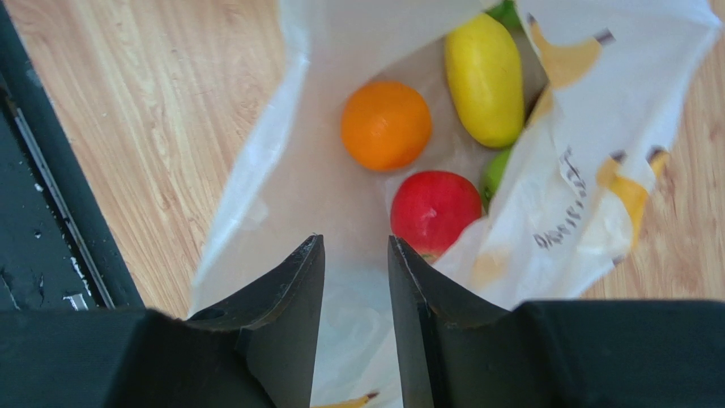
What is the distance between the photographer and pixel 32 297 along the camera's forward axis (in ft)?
1.107

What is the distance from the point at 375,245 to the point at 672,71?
0.848 feet

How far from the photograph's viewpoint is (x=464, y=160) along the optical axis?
36.2cm

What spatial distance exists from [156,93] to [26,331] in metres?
0.345

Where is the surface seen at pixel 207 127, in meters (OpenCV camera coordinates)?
(-0.138, -0.069, 0.333)

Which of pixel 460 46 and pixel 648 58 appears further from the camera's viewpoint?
pixel 460 46

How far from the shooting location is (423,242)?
303 millimetres

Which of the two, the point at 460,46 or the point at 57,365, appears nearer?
the point at 57,365

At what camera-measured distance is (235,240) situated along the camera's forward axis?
35.2 centimetres

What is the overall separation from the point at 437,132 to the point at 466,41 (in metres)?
0.084

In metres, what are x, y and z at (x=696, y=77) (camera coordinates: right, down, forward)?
(0.348, -0.128, 0.372)

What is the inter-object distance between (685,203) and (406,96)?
34.8 centimetres

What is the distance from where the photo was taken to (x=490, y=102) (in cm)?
31.1

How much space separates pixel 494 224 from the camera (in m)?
0.238

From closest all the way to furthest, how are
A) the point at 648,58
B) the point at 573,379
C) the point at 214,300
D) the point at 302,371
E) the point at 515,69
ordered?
1. the point at 573,379
2. the point at 302,371
3. the point at 648,58
4. the point at 515,69
5. the point at 214,300

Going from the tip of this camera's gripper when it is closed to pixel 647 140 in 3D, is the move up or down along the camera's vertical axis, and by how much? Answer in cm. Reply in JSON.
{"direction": "up", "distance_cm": 4.7}

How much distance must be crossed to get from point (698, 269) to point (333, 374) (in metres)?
0.423

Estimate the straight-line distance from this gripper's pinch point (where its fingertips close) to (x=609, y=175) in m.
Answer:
0.137

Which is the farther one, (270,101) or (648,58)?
(270,101)

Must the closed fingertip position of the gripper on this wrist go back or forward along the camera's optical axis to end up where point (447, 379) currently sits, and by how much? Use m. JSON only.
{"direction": "back", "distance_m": 0.088}

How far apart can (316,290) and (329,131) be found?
0.779ft

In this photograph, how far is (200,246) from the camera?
1.149 ft

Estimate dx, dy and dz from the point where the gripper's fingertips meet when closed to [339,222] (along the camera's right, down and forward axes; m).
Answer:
(-0.017, 0.002, 0.210)

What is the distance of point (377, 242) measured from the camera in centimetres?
36.7

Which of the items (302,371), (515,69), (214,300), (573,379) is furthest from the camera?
(214,300)

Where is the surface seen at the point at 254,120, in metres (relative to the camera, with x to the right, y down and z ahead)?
(-0.095, -0.075, 0.336)

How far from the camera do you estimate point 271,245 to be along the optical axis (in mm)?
357
